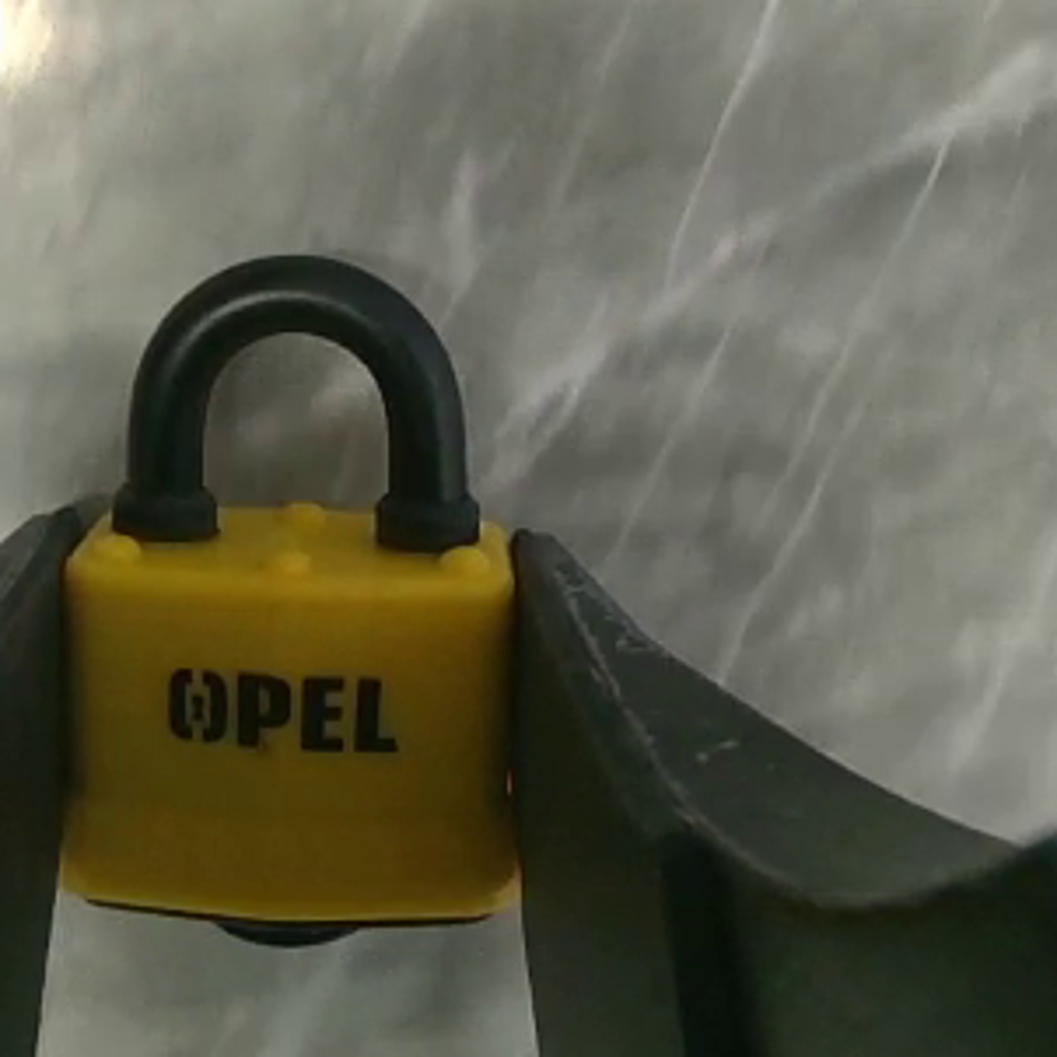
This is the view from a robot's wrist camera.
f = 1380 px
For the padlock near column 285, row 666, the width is 1.6 in.
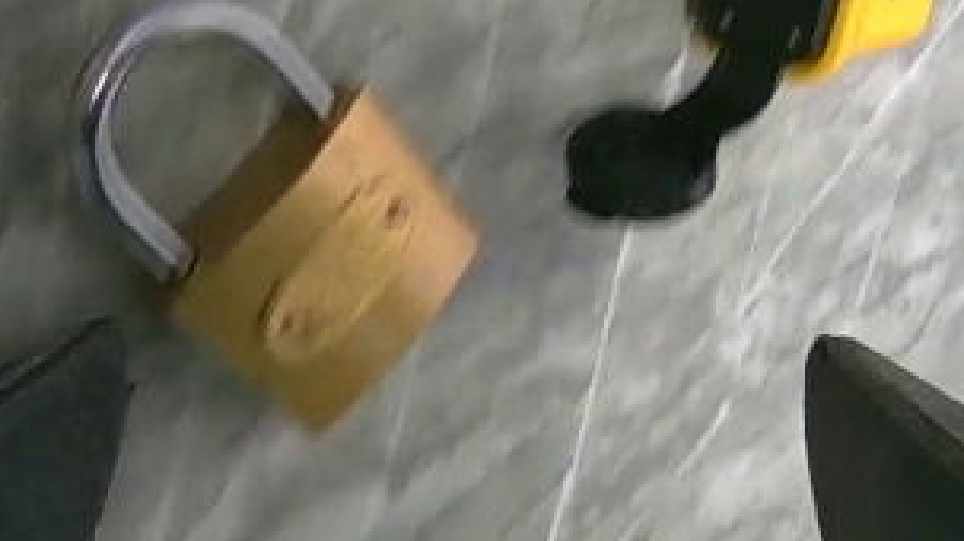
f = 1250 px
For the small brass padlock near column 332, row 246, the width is 1.3 in.
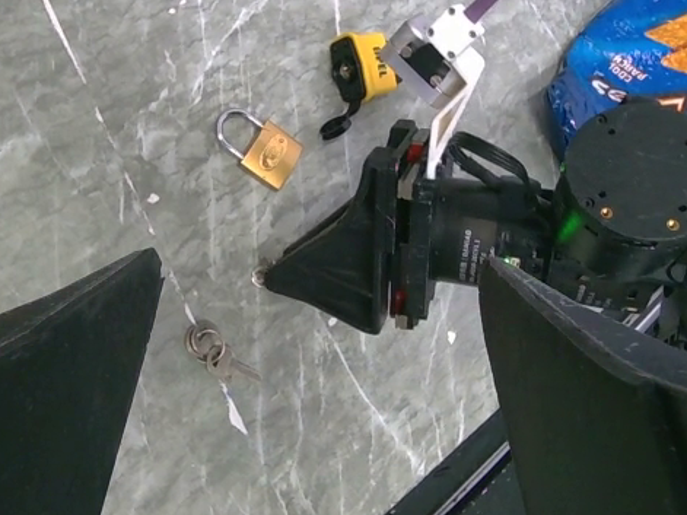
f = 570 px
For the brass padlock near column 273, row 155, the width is 1.4 in.
